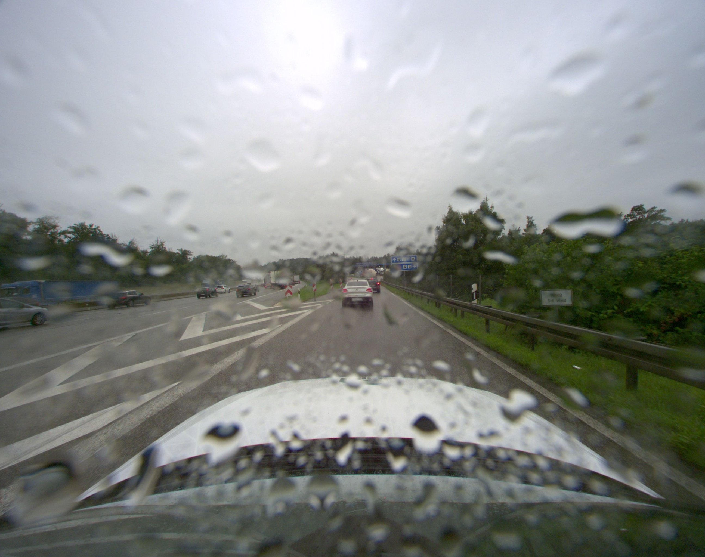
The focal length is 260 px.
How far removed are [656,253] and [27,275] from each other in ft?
326

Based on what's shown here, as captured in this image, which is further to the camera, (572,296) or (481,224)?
(481,224)

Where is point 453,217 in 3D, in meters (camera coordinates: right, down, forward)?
(6.92, -4.22, 18.94)

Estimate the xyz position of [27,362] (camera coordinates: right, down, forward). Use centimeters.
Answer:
(-723, 185, 578)

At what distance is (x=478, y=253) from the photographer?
60.2 ft

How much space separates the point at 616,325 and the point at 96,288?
6314cm

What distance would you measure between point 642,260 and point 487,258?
40.3 feet

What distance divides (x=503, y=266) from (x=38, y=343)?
46.7 ft

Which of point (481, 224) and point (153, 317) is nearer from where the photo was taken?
point (153, 317)

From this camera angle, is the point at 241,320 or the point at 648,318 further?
the point at 241,320

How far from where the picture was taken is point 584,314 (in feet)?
17.4

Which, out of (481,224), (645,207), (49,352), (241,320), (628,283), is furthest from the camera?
(645,207)

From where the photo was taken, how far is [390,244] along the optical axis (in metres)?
45.5

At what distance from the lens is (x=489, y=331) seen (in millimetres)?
7569

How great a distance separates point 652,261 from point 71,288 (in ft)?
198

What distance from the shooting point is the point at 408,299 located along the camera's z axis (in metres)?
19.1

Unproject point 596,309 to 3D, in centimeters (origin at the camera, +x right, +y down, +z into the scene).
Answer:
(474, 64, 523)

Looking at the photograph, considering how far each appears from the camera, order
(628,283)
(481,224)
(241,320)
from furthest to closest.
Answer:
(481,224) → (241,320) → (628,283)

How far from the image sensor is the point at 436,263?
2010 cm

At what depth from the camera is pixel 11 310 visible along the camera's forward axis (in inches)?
506

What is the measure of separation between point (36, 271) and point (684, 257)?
10081cm

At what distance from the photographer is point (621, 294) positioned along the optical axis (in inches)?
208

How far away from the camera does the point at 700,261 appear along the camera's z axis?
4627 millimetres
